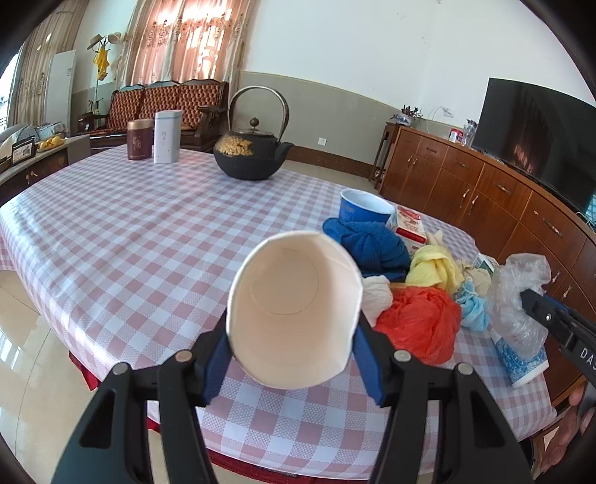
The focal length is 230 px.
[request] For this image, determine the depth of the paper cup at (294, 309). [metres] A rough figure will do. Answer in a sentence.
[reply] The distance between the lens and the paper cup at (294, 309) is 0.13 meters.
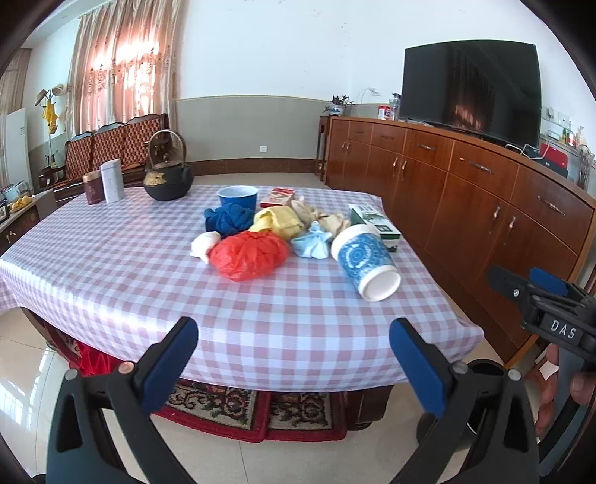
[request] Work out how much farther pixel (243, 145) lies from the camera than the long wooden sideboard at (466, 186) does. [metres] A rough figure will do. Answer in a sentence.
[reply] The range offset of pixel (243, 145) beyond the long wooden sideboard at (466, 186) is 1.69 meters.
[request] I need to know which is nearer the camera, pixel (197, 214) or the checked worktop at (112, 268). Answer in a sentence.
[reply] The nearer to the camera, of pixel (197, 214) and the checked worktop at (112, 268), is the checked worktop at (112, 268).
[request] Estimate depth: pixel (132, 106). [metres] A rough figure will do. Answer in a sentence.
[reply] From the viewpoint of this photo, pixel (132, 106) is 1.78 meters away.
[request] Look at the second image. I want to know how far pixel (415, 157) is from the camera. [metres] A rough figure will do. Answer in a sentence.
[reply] The picture puts pixel (415, 157) at a depth of 1.08 meters.
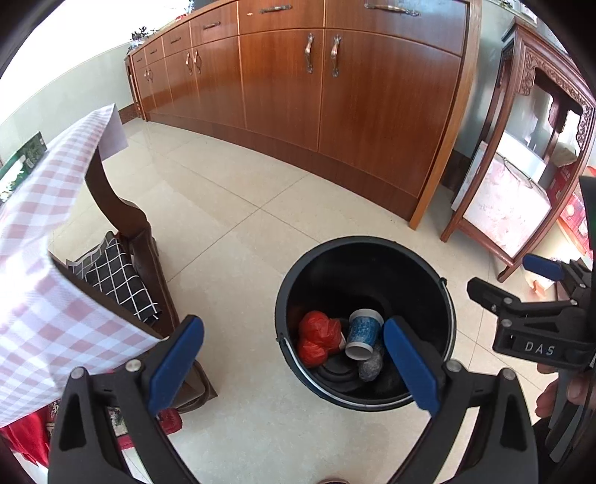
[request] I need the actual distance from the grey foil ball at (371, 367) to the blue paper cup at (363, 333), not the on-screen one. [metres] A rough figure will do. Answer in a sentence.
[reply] As the crow flies, the grey foil ball at (371, 367) to the blue paper cup at (363, 333) is 0.07 meters.
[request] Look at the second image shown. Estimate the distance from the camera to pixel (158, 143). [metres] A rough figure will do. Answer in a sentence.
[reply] The picture puts pixel (158, 143) at a depth of 1.86 meters.
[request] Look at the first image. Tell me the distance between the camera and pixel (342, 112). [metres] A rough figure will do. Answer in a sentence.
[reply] The camera's distance to pixel (342, 112) comes out to 2.15 meters.
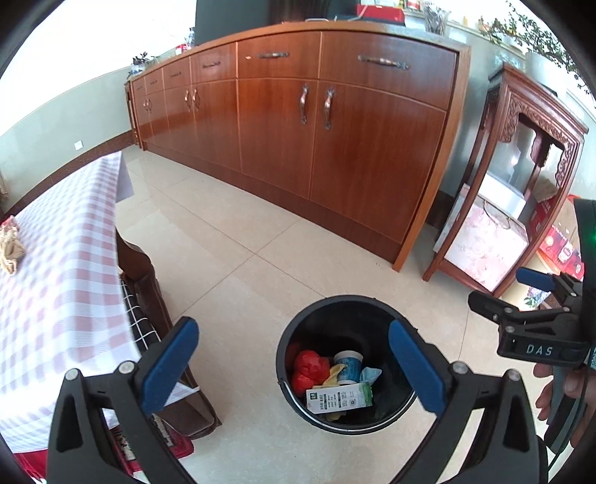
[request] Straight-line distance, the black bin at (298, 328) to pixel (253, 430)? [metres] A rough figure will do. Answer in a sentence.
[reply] A string stretched from the black bin at (298, 328) to pixel (253, 430) would measure 0.30 meters.
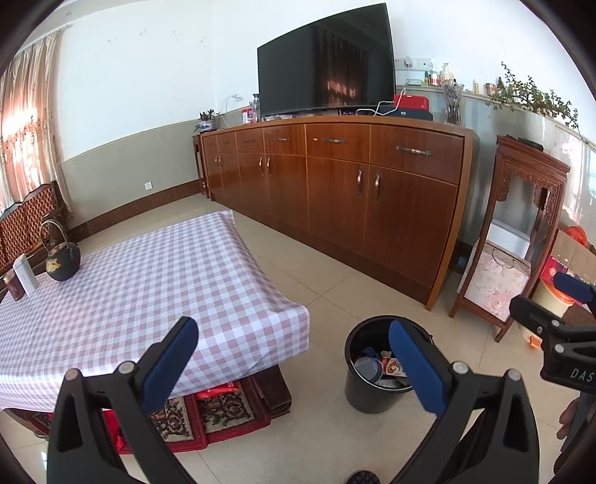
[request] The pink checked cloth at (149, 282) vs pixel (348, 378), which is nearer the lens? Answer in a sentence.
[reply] Of the pink checked cloth at (149, 282) and pixel (348, 378), the one in front from the camera's view is the pink checked cloth at (149, 282).
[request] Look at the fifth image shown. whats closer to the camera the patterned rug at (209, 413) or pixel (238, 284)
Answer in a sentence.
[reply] Checking the patterned rug at (209, 413) against pixel (238, 284), the one with less depth is pixel (238, 284).
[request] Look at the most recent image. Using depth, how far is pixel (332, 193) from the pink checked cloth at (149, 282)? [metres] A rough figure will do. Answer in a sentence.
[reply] The distance of pixel (332, 193) from the pink checked cloth at (149, 282) is about 0.91 meters.
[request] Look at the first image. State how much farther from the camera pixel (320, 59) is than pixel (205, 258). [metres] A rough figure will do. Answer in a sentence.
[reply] The depth of pixel (320, 59) exceeds that of pixel (205, 258) by 1.57 meters.
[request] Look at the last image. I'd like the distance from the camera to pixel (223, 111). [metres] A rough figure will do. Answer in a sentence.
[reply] The camera depth at pixel (223, 111) is 2.29 meters.
